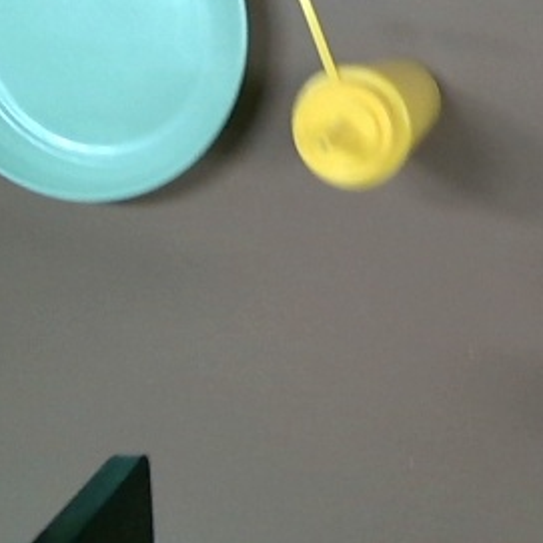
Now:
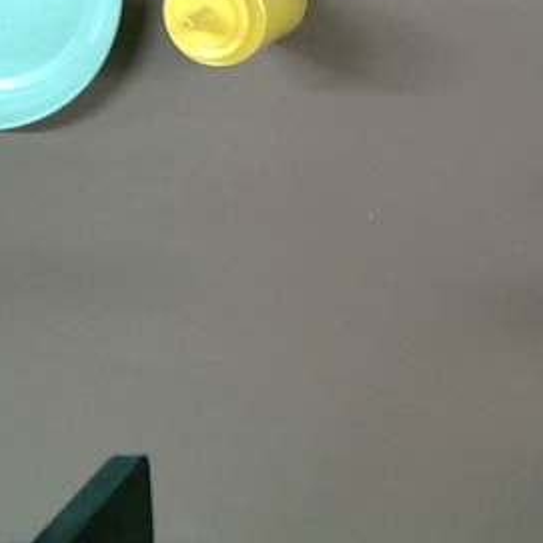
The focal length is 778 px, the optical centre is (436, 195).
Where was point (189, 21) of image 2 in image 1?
[325, 137]
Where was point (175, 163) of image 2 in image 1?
[266, 260]
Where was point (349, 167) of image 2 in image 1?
[458, 294]
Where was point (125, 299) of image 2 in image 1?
[187, 399]
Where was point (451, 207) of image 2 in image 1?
out of view
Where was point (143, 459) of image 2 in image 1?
on the gripper
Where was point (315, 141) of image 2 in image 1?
[424, 259]
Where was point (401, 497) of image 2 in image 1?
out of view
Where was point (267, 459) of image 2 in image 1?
out of view
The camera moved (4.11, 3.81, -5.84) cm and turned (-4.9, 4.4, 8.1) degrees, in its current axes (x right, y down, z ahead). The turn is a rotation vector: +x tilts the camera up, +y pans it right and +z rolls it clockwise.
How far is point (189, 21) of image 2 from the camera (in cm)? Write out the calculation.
Match in image 1: (325, 137)
Lens distortion: small
Corrected for the turn = (325, 137) rotated by (4.9, -4.4, -8.1) degrees = (250, 89)
Disparity in y = 89 - 21 = 68 px
Pixels from centre = 89 - 195 = -106 px
Depth = (focal length * move down - pixels from centre * move ahead) / disparity = (778 * 3.81 - (-106) * (-5.84)) / 68 = (2964.18 - 619.04) / 68 = 2345.14 / 68 = 34.5 cm
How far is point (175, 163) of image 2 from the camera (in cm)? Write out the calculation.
Match in image 1: (266, 260)
Lens distortion: small
Corrected for the turn = (266, 260) rotated by (4.9, -4.4, -8.1) degrees = (210, 222)
Disparity in y = 222 - 163 = 59 px
Pixels from centre = 222 - 195 = 27 px
Depth = (focal length * move down - pixels from centre * move ahead) / disparity = (778 * 3.81 - 27 * (-5.84)) / 59 = (2964.18 - (-157.68)) / 59 = 3121.86 / 59 = 52.9 cm
